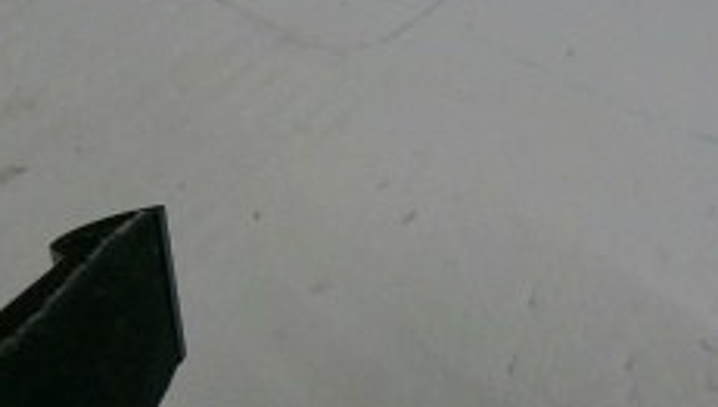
The spot at pixel (359, 38) is how far from the camera, in cm? -> 24.5 cm
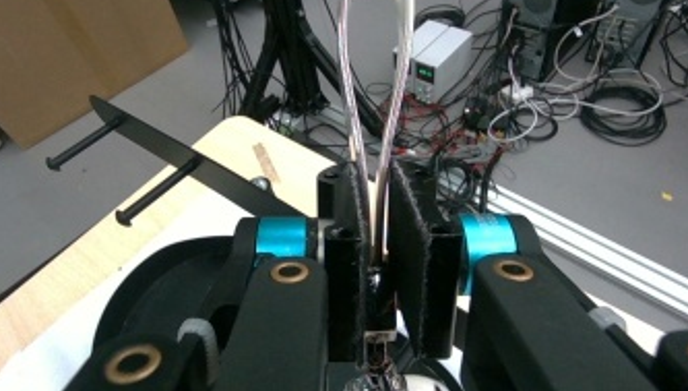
The spot at pixel (11, 185) is how far from the camera, in cm? -> 144.6 cm
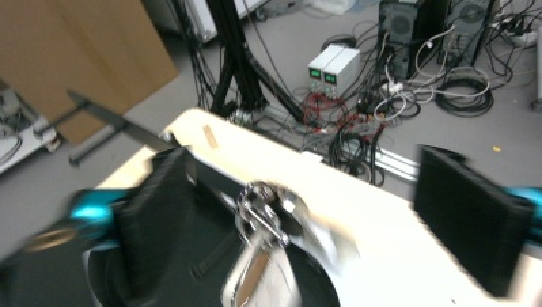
The spot at pixel (83, 25) is how far from the camera, in cm? -> 139.0 cm
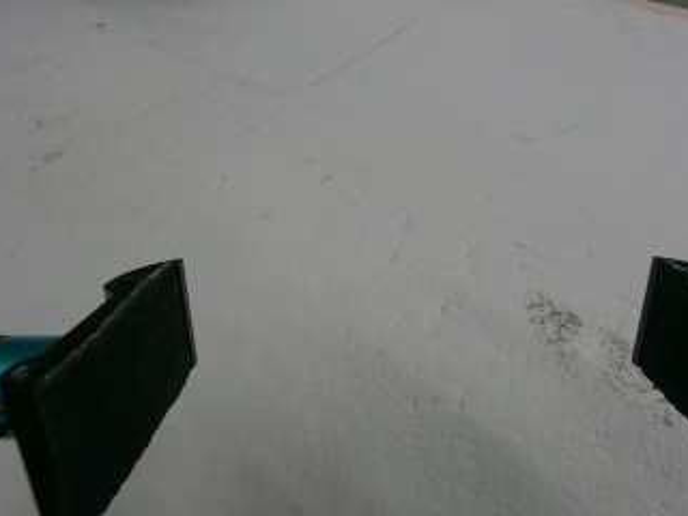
The spot at pixel (398, 104) is how far from the camera, in cm? -> 24.3 cm
